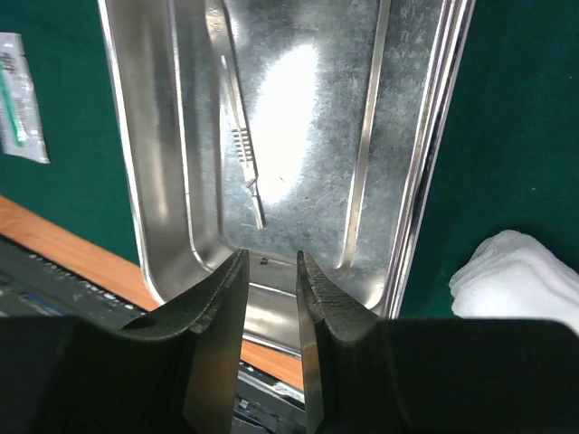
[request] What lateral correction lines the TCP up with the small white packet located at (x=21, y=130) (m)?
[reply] 0.205 m left
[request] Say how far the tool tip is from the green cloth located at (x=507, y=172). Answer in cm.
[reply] approximately 12.2 cm
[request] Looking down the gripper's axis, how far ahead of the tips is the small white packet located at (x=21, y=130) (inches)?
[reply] approximately 5.8 in
